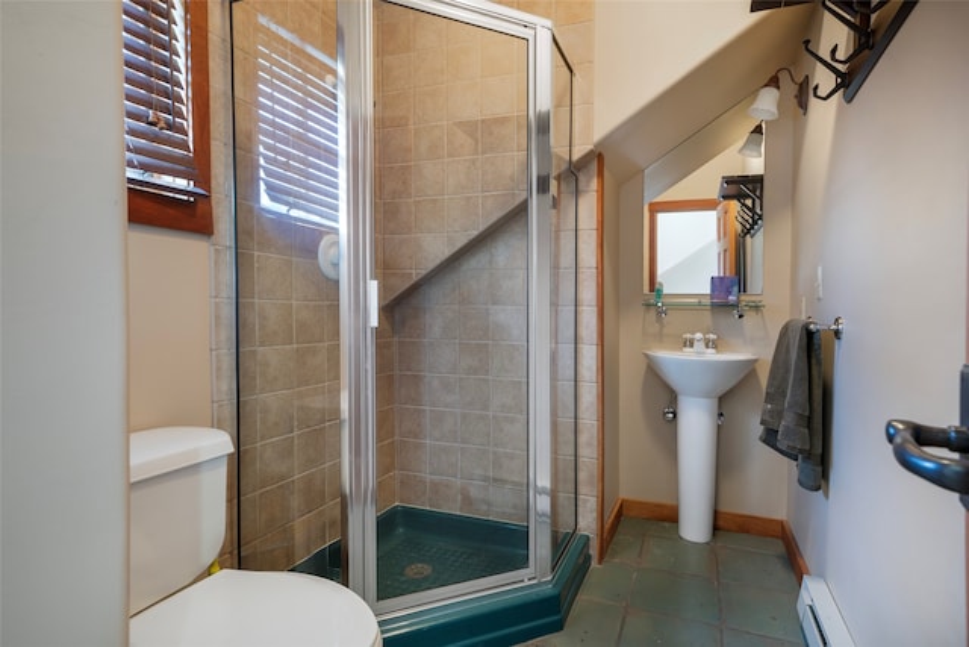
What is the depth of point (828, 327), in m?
1.51
